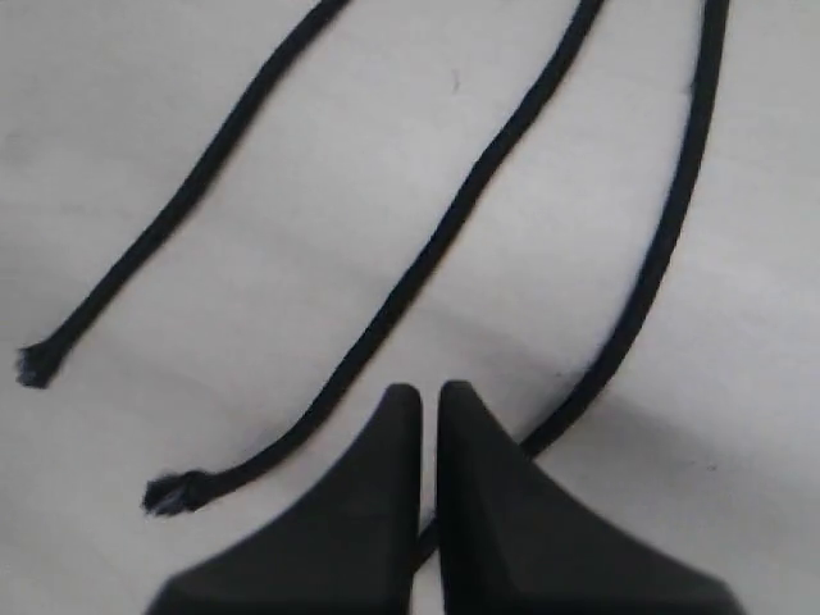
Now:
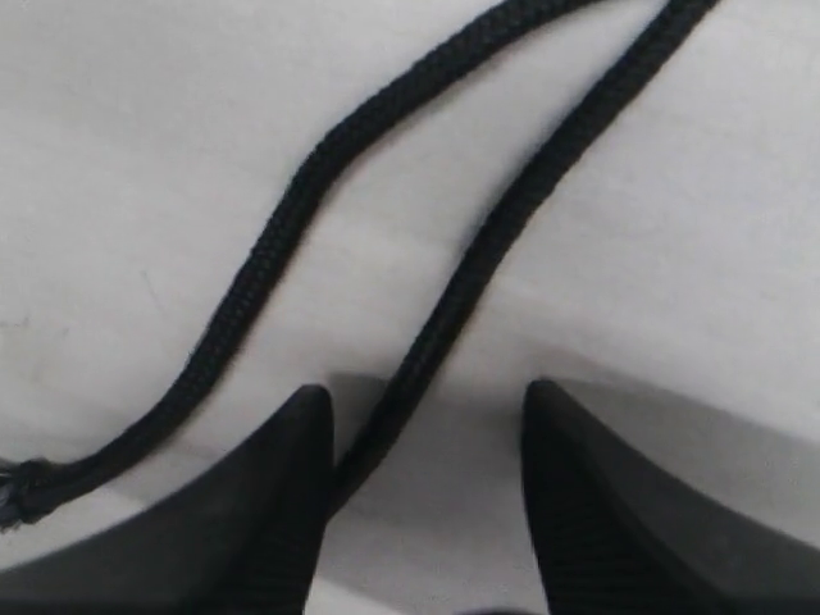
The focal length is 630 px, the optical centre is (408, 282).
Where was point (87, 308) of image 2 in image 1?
[44, 129]
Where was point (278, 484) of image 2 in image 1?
on the gripper
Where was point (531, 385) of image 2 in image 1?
on the gripper
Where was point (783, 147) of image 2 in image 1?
[394, 57]
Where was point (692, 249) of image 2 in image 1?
[352, 107]
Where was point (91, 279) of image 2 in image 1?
[50, 112]
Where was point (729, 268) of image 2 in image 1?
[368, 119]
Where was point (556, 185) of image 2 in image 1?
[290, 70]
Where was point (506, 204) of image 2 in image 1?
[263, 77]
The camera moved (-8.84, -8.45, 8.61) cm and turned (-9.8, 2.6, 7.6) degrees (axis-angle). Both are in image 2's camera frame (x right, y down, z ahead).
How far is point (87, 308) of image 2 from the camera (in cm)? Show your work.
Same point in image 1: (44, 129)
Lens distortion: small
Corrected for the turn = (44, 129) rotated by (9.8, -2.6, -7.6) degrees = (-42, 60)
Shift in y = 60 - 308 = -248 px
Pixels from centre = 60 - 282 = -222 px
Depth = (focal length * move down - pixels from centre * move ahead) / shift = (630 * (-8.45) - (-222) * 8.61) / (-248) = (-5323.5 - (-1911.42)) / (-248) = -3412.08 / (-248) = 13.8 cm
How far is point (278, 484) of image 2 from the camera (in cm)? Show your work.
Same point in image 1: it moves with the camera, so can't triangulate
Depth by eye: about 7.9 cm
